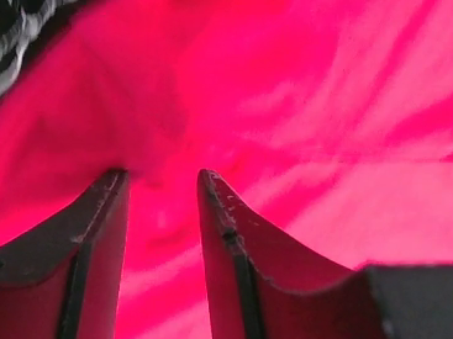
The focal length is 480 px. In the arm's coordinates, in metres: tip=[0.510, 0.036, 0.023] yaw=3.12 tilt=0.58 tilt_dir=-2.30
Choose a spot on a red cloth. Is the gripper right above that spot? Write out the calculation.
Red cloth: pixel (351, 52)
Where the gripper would land: (155, 173)
Error right in the image ≈ 0.068 m
Error up in the image ≈ 0.033 m
Image right, in the arm's axes = (cos(yaw), sin(yaw)) = (cos(3.12), sin(3.12)) = (-1.000, 0.022)
Image up, in the arm's axes = (-sin(yaw), cos(yaw)) = (-0.022, -1.000)
Move = error right * image right + error up * image up = 0.068 * (-1.000, 0.022) + 0.033 * (-0.022, -1.000) = (-0.069, -0.032) m
Target = tip + move = (0.510, 0.036) + (-0.069, -0.032) = (0.441, 0.004) m
Distance to move = sqrt((-0.069)^2 + (-0.032)^2) = 0.076 m
Lined up (within 0.02 m)? 0.076 >= 0.02, so no
